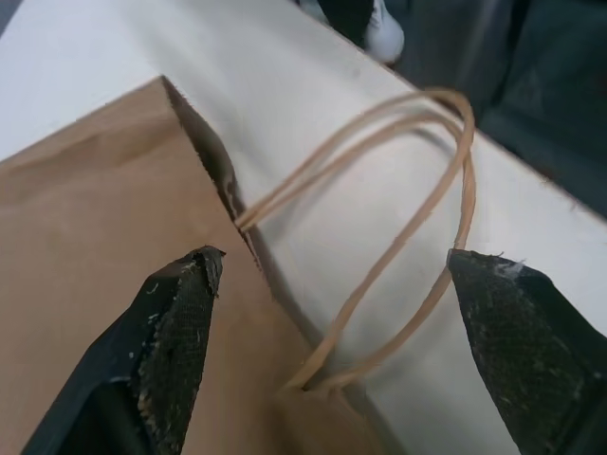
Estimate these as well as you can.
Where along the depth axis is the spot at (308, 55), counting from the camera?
197 mm.
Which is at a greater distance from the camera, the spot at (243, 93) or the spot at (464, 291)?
The spot at (243, 93).
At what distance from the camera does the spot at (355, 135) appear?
169 mm.
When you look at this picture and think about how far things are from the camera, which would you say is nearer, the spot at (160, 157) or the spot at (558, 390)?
The spot at (558, 390).
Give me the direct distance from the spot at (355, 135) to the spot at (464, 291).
96 mm.
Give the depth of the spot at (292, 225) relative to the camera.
173 mm.
